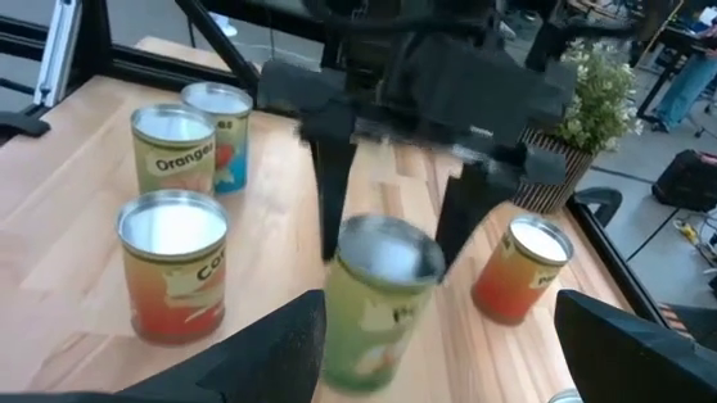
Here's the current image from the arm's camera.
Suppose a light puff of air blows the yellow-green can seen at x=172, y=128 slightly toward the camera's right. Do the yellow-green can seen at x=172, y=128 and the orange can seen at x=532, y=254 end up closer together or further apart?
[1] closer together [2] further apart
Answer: 1
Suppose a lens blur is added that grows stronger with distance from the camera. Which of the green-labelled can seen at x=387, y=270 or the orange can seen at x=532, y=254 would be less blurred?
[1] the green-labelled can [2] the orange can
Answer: 1
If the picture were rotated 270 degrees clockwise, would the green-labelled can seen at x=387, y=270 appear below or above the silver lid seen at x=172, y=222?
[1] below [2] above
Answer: 2
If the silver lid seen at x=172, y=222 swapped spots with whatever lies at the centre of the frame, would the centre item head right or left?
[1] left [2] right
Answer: 1
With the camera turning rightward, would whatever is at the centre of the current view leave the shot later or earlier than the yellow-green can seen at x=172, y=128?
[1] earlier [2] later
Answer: 2
